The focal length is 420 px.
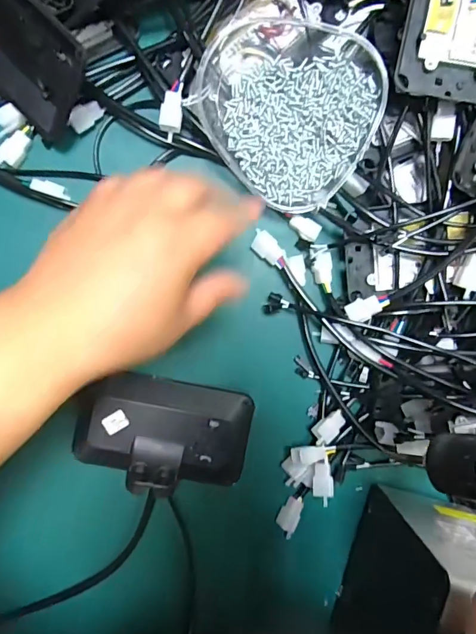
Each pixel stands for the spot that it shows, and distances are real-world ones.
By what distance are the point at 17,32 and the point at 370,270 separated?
362mm

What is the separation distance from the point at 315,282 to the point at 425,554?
9.44 inches

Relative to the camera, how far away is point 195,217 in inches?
8.68

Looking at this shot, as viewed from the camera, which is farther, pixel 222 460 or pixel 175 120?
pixel 222 460

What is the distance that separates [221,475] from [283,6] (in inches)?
16.65

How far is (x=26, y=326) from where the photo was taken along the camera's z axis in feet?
0.651

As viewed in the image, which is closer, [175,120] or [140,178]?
[140,178]

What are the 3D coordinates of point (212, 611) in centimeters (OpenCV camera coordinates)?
(-2.6, 30.0, 43.0)

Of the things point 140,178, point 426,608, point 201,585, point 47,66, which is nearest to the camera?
point 140,178

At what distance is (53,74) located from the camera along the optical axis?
1.169 ft

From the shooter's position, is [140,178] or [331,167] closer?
[140,178]

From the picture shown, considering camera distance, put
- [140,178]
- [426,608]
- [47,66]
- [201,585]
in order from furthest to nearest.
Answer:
1. [201,585]
2. [47,66]
3. [426,608]
4. [140,178]

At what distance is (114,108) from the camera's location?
0.382 meters

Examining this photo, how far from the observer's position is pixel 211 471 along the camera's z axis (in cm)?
39.5

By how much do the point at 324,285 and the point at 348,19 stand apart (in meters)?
0.227

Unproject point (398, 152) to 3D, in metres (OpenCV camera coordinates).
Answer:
(0.142, -0.145, 0.375)

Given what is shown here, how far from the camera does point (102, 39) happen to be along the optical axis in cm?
38.0

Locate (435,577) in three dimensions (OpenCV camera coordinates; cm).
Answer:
(14.2, 18.7, 30.4)

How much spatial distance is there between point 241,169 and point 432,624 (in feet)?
1.226

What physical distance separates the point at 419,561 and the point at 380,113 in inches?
14.07

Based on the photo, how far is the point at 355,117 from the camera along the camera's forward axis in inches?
13.79

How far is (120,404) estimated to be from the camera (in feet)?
1.251

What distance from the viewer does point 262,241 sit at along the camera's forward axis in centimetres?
39.2
